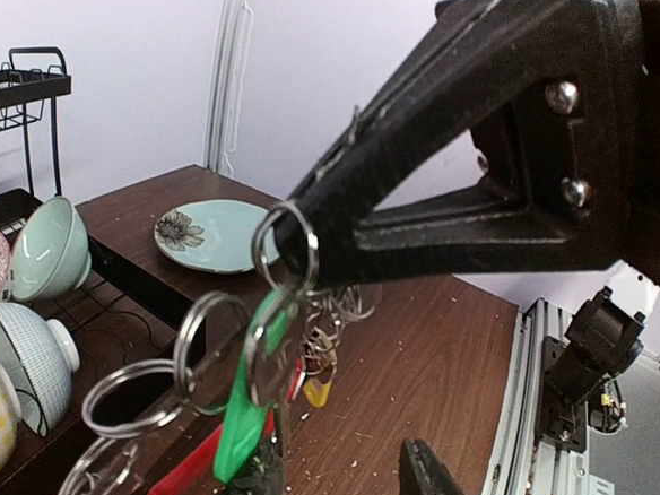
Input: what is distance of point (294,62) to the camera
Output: 66.1 cm
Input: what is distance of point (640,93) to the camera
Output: 5.3 cm
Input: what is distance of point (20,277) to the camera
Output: 30.6 cm
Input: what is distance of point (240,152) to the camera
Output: 80.3 cm
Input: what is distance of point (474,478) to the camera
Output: 29.1 cm
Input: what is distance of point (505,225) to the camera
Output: 7.9 cm
